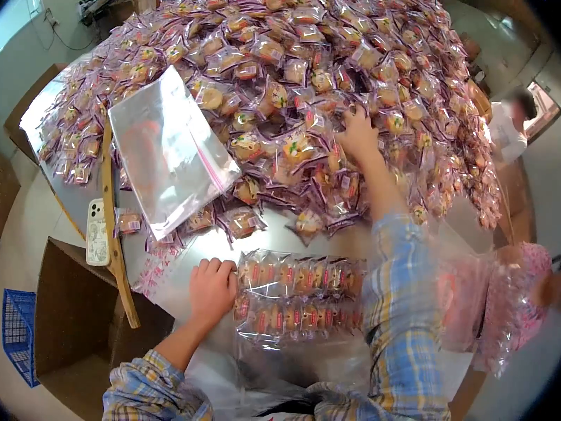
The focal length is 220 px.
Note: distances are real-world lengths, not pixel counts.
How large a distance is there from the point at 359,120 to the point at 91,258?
27.94 inches

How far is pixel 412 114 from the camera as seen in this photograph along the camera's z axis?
0.450m

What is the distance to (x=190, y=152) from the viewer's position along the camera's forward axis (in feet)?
1.247

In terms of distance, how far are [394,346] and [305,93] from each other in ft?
1.577

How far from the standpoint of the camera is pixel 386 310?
0.228 metres

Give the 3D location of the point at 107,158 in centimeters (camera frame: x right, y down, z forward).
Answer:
(-44.7, -13.6, 41.6)

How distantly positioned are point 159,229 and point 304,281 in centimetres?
31.0

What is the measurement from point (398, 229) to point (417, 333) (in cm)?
15.1

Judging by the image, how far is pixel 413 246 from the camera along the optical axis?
0.256 metres

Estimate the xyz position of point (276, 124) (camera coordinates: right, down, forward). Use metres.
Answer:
(-0.009, -0.227, 0.540)

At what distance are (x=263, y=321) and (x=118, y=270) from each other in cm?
33.7

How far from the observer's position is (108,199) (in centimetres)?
39.7

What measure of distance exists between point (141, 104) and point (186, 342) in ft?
1.788

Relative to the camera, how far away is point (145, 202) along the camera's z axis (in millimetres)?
391

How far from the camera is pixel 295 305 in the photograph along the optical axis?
0.389 meters

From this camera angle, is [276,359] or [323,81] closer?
[276,359]

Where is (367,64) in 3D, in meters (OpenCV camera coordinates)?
(0.214, -0.343, 0.396)

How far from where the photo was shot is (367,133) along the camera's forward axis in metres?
0.422

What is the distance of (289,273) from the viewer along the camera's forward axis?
0.407 metres
